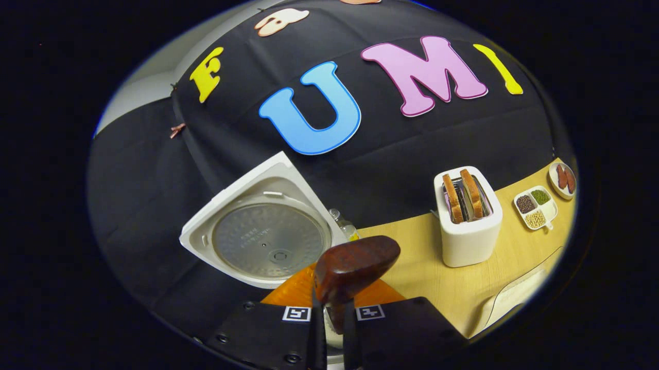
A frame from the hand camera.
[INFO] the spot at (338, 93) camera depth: 0.408m
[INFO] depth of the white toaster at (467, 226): 0.196m
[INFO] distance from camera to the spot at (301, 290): 0.085m
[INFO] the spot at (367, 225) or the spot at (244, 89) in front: the spot at (244, 89)
